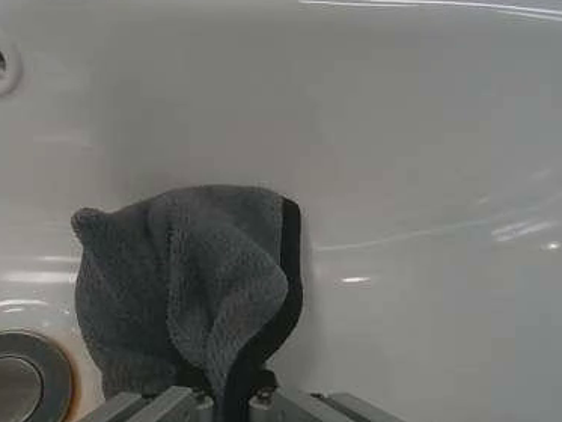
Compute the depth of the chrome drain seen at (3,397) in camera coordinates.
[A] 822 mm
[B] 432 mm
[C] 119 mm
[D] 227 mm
D
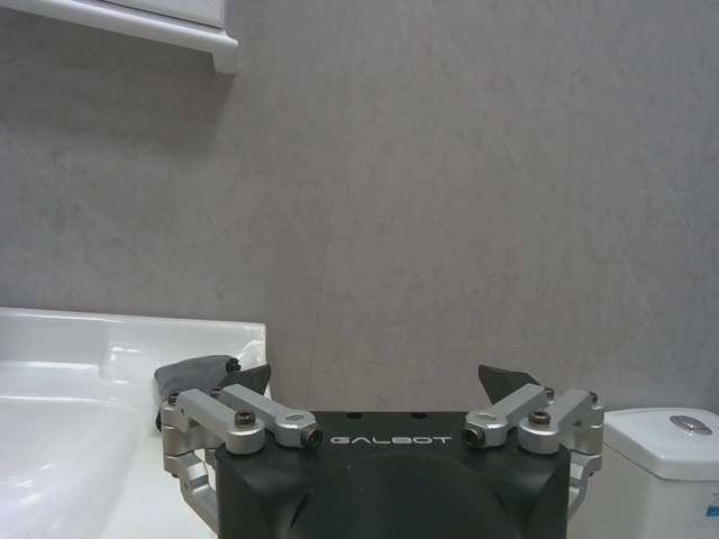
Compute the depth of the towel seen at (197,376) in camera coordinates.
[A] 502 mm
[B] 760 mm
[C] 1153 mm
A
